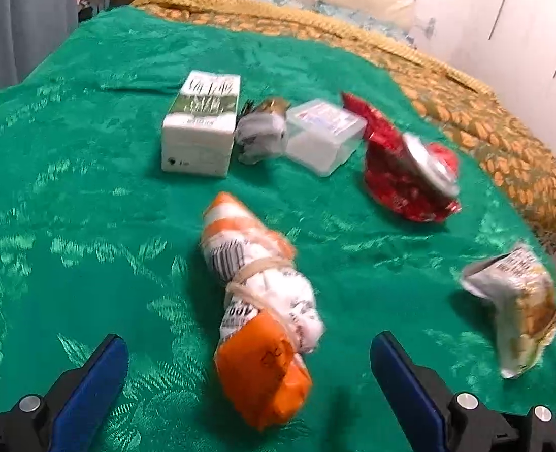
What's the depth to the spot at pixel x=315, y=168? Report lengths in centimeters. Answer in JSON.
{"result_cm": 24.7}
Tell me how far into the scene the spot at pixel x=51, y=269 sits, measured from the camera. Report lengths in centimeters. Answer in JSON.
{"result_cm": 12.7}
How far into the scene is the spot at pixel x=181, y=137, counting from the camera? Report lengths in centimeters. Answer in JSON.
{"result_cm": 18.7}
Which is further into the scene, the spot at pixel x=139, y=183 or the spot at pixel x=373, y=30? Answer in JSON.
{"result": "spot at pixel x=373, y=30"}
In this picture, how far from the camera is the spot at pixel x=53, y=173? Report lengths in centimeters. Answer in JSON.
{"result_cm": 17.7}
If I'm looking through this camera, how far away is the spot at pixel x=220, y=264? Report lengths in centimeters. Answer in JSON.
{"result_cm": 12.3}
How much distance lies between the spot at pixel x=181, y=137 and the spot at pixel x=139, y=183, point to point? Report lengths in centimeters. Answer in JSON.
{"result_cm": 4.1}
